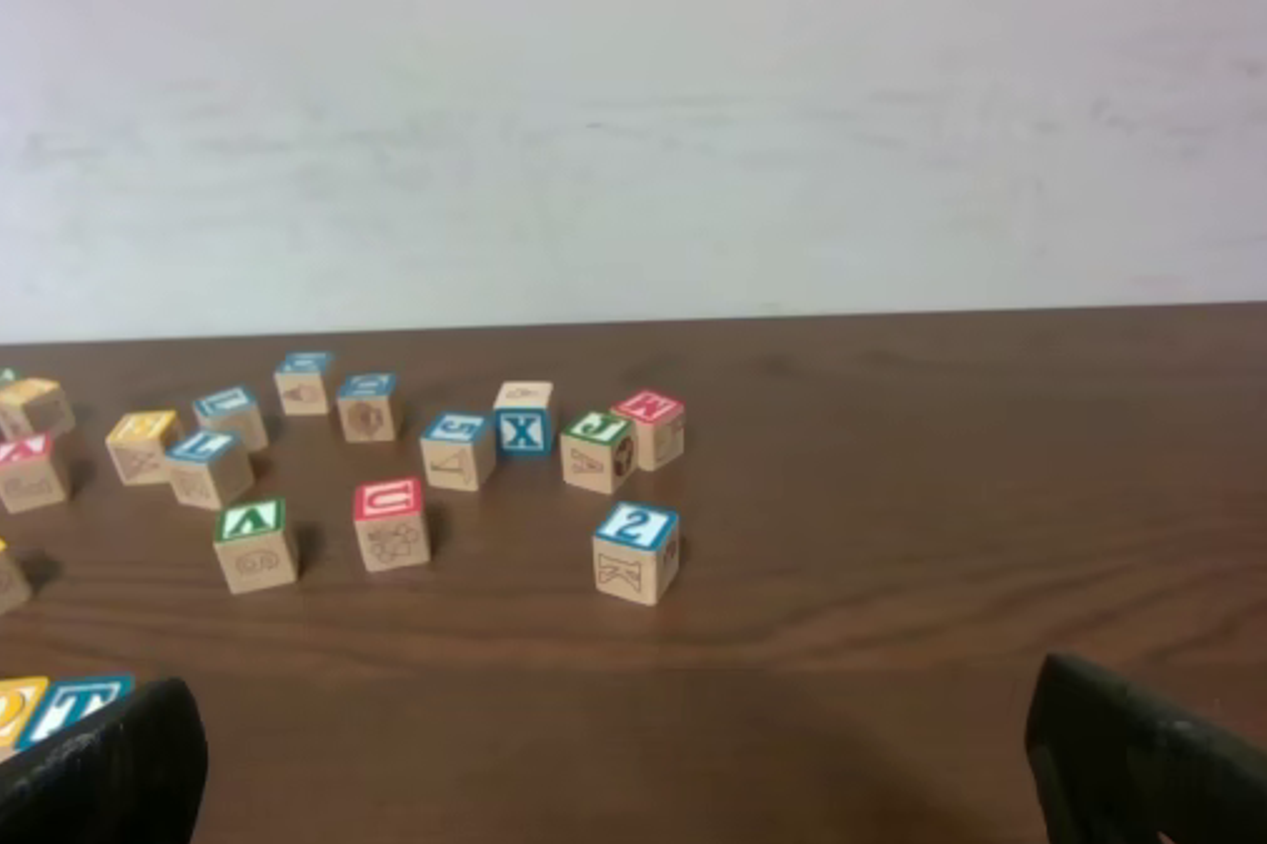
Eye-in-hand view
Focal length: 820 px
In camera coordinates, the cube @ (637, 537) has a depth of 0.344 m.
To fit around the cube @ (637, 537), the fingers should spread 0.035 m.
